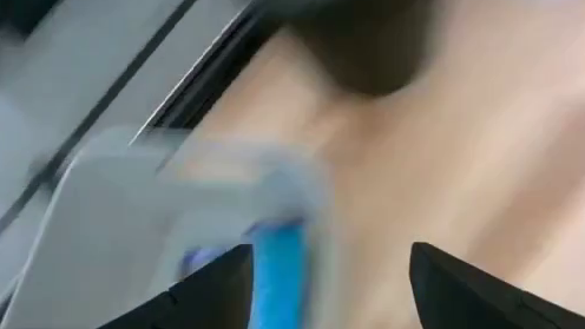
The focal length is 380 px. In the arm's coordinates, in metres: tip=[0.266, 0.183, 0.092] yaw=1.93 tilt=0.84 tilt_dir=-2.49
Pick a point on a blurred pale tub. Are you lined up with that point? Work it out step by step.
Blurred pale tub: at (144, 234)
Where the gripper would land if lowered straight down: (384, 316)
Offset right in the picture ≈ -0.140 m
Offset up in the picture ≈ 0.053 m
Picture right, in the arm's axes = (cos(yaw), sin(yaw)) = (cos(1.93), sin(1.93)) = (-0.352, 0.936)
Picture up, in the arm's axes = (-sin(yaw), cos(yaw)) = (-0.936, -0.352)
Move = offset right * picture right + offset up * picture up = -0.140 * (-0.352, 0.936) + 0.053 * (-0.936, -0.352) = (0.000, -0.150) m
Target = tip + move = (0.266, 0.183) + (0.000, -0.150) = (0.266, 0.033) m
Distance to move = sqrt(0.000^2 + (-0.150)^2) = 0.150 m
Lined up (within 0.02 m)? 0.150 >= 0.02, so no
